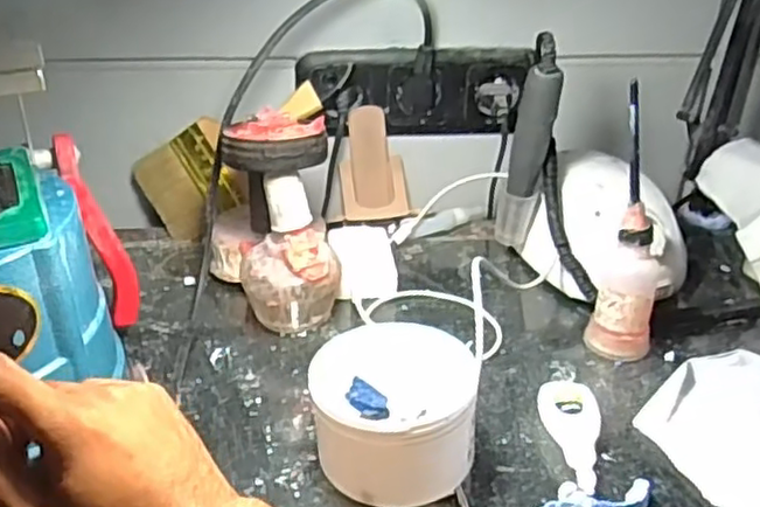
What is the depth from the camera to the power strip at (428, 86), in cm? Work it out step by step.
Edges: (295, 85), (523, 85)
True span parallel to the image plane ≈ 20.7 cm
Apparent span = 523 - 295 = 228 px
Focal length ≈ 760 px
Distance from the camera = focal length × true span / apparent span = 760 × 20.7 / 228 = 69.0 cm
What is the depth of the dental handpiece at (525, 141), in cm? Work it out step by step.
Edges: (553, 36), (508, 247)
True span parallel to the image plane ≈ 16.8 cm
Apparent span = √((553 - 508)² + (247 - 36)²) = 216 px
Distance from the camera = focal length × true span / apparent span = 760 × 16.8 / 216 = 59.1 cm
